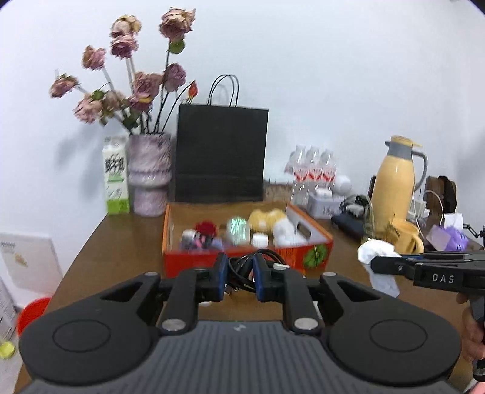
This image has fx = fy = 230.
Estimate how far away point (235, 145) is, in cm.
62.4
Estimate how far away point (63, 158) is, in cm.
61.6
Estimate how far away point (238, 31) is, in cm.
59.3
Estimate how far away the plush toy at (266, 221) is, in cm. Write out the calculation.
Physical span ≈ 5.6 cm
Edges: (266, 212), (267, 233)
Span in pixels = √((267 - 266)² + (233 - 212)²) = 21 px
Depth = focal length × physical span / span in pixels = 230 × 5.6 / 21 = 61.3 cm
